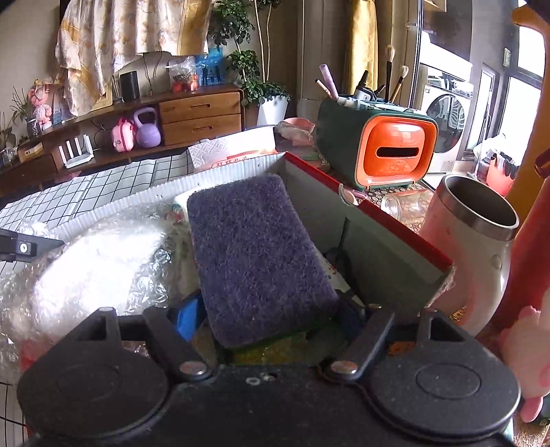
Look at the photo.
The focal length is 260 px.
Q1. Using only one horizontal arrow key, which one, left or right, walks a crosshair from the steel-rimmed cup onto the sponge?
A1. left

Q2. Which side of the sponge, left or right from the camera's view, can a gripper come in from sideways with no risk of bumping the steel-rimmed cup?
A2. left

